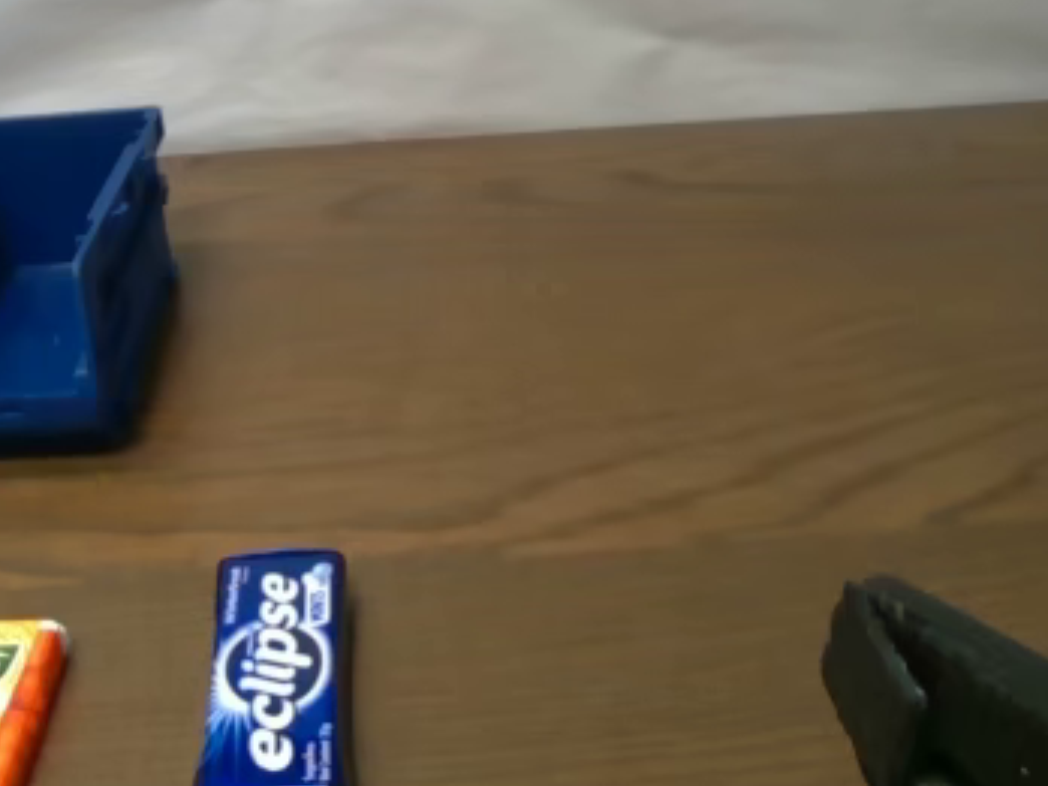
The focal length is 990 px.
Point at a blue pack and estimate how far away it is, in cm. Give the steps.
Position in the image: (281, 642)
Endpoints: (212, 679), (347, 679)
Span in pixels = 347 − 212 = 135 px
True span ≈ 3.6 cm
Depth = focal length × true span / span in pixels = 990 × 3.6 / 135 = 26.4 cm
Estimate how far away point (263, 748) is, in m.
0.242
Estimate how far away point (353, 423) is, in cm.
38.5
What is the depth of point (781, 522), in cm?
32.7
